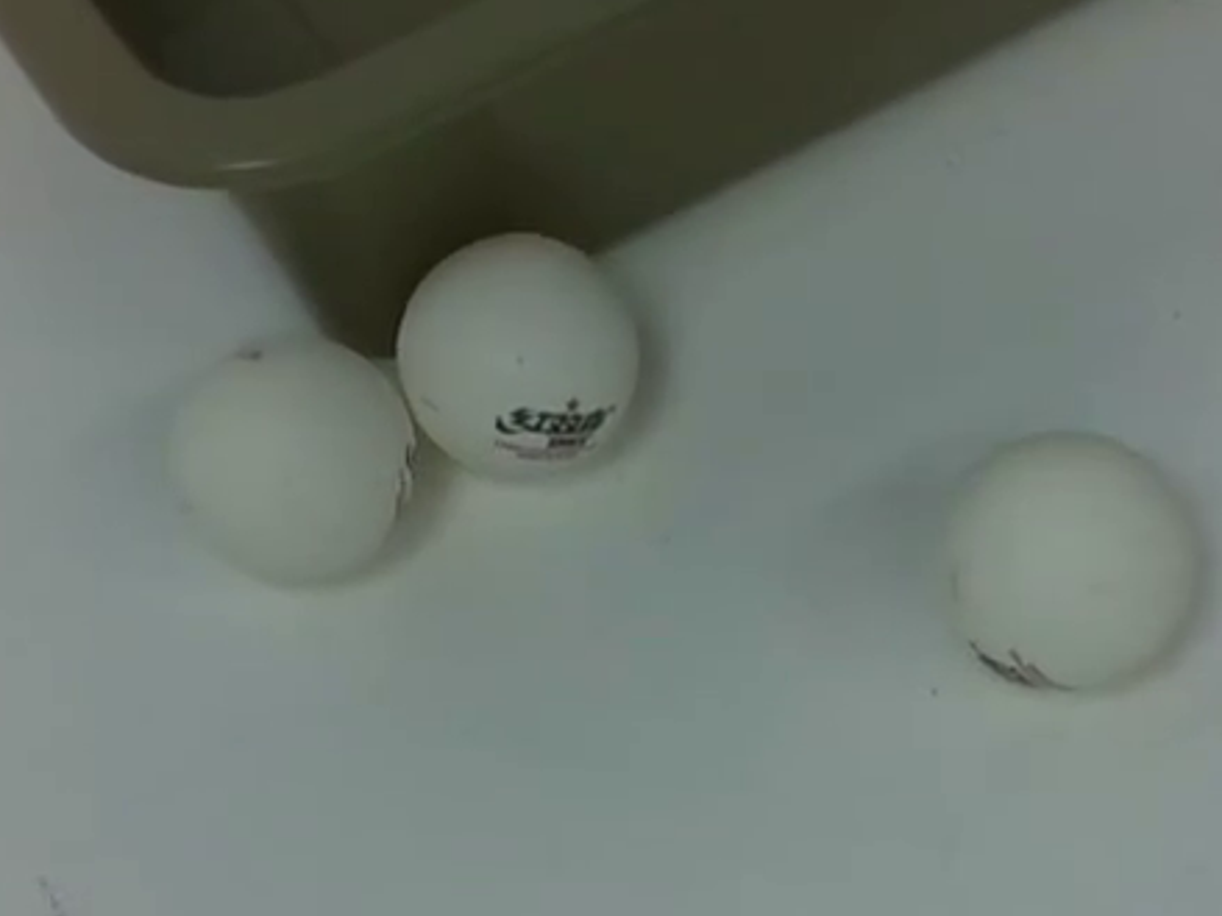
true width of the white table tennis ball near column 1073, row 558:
37 mm
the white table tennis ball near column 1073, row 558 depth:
370 mm
